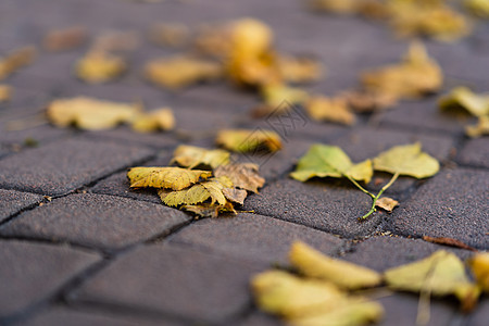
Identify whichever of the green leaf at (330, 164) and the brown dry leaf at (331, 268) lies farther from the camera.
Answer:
green leaf
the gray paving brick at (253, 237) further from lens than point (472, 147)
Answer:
no
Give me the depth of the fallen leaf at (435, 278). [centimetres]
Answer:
51.9
